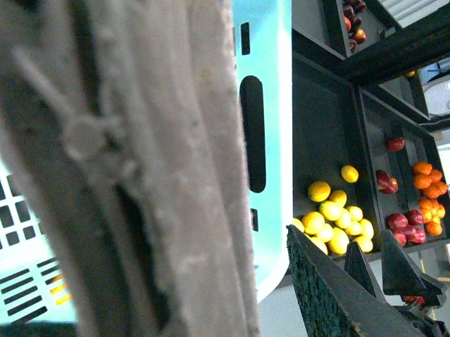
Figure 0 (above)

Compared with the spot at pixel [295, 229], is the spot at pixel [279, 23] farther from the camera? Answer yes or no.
yes

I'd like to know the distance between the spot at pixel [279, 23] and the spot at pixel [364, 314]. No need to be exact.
23 cm

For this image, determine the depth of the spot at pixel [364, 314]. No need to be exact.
6 cm

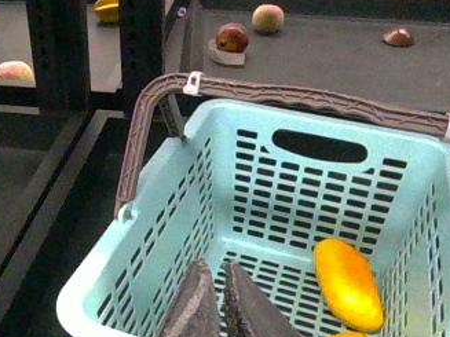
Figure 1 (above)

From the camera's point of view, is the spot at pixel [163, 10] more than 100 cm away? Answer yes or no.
no

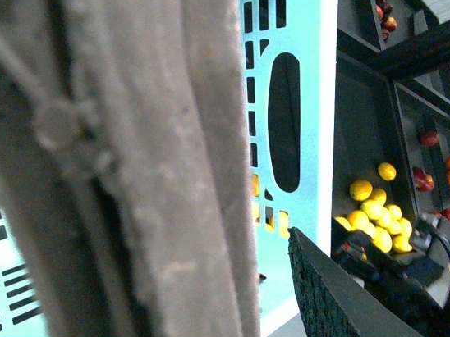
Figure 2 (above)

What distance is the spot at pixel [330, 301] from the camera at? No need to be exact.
7 cm

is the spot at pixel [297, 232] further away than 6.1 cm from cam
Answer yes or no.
yes

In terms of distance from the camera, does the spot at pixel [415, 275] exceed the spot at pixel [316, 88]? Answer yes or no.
yes

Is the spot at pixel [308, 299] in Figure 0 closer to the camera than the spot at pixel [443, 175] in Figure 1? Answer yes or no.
yes

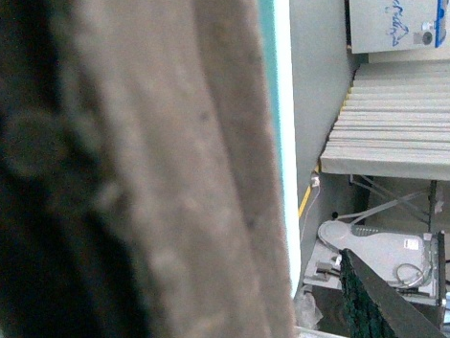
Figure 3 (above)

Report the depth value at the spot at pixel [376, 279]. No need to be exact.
8 cm

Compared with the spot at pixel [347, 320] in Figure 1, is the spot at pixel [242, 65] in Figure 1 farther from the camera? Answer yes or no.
yes

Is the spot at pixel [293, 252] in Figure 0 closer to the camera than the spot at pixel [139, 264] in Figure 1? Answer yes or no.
yes

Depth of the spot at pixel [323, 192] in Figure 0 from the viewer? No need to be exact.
84 cm

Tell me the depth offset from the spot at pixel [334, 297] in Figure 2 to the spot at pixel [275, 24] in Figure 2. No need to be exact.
18 cm

